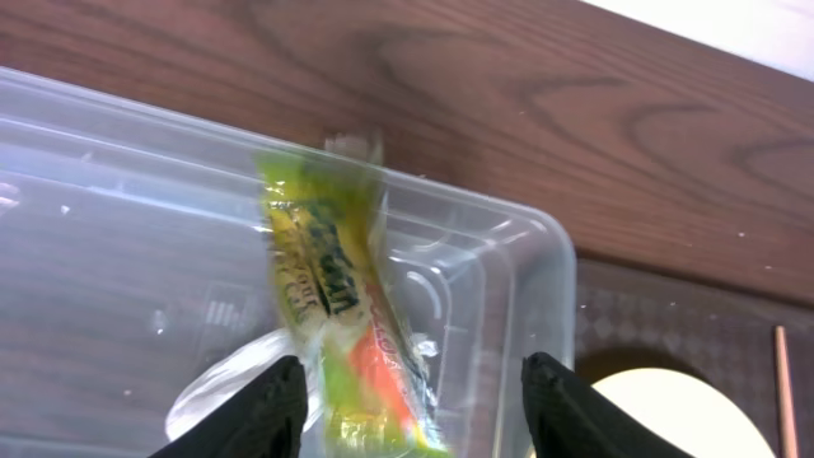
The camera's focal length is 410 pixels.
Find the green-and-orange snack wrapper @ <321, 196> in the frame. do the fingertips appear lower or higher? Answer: lower
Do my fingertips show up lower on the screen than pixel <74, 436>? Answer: nope
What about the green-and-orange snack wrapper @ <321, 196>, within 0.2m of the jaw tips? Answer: yep
